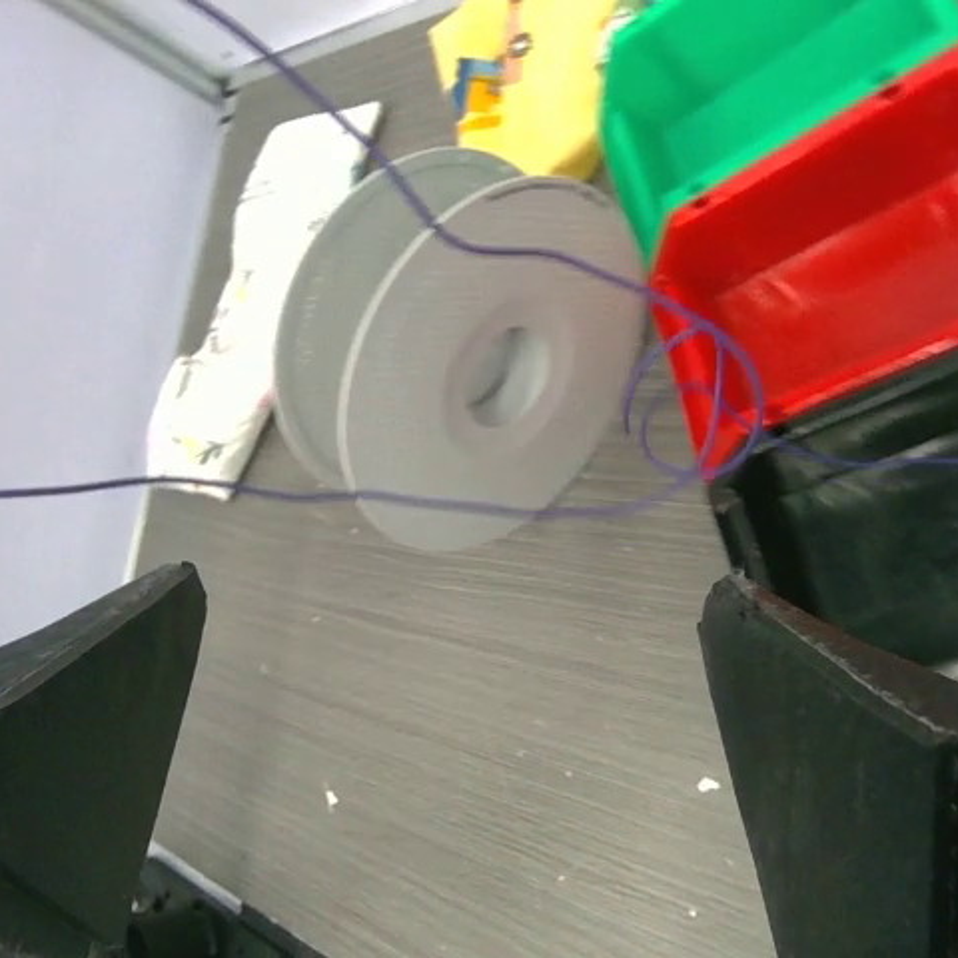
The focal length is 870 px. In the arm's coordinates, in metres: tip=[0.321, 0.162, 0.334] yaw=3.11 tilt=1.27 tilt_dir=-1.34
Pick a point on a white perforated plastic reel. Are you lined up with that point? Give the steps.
White perforated plastic reel: pixel (489, 364)
Spot straight below the gripper: (898, 692)
Offset right in the picture ≈ -0.147 m
Offset up in the picture ≈ 0.164 m
Picture right, in the arm's axes = (cos(yaw), sin(yaw)) = (cos(3.11), sin(3.11)) = (-1.000, 0.032)
Picture up, in the arm's axes = (-sin(yaw), cos(yaw)) = (-0.032, -1.000)
Move = offset right · picture right + offset up · picture up = -0.147 · (-1.000, 0.032) + 0.164 · (-0.032, -1.000) = (0.142, -0.169) m
Target = tip + move = (0.321, 0.162) + (0.142, -0.169) = (0.463, -0.007) m
Length of the move = √(0.142² + (-0.169)²) = 0.221 m
Lined up (within 0.02 m)? 0.221 ≥ 0.02, so no
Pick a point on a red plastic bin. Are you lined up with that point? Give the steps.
Red plastic bin: pixel (889, 240)
Spot straight below the gripper: (898, 692)
Offset right in the picture ≈ 0.028 m
Offset up in the picture ≈ 0.218 m
Picture right, in the arm's axes = (cos(yaw), sin(yaw)) = (cos(3.11), sin(3.11)) = (-1.000, 0.032)
Picture up, in the arm's axes = (-sin(yaw), cos(yaw)) = (-0.032, -1.000)
Move = offset right · picture right + offset up · picture up = 0.028 · (-1.000, 0.032) + 0.218 · (-0.032, -1.000) = (-0.035, -0.217) m
Target = tip + move = (0.321, 0.162) + (-0.035, -0.217) = (0.286, -0.055) m
Length of the move = √((-0.035)² + (-0.217)²) = 0.220 m
Lined up (within 0.02 m)? 0.220 ≥ 0.02, so no
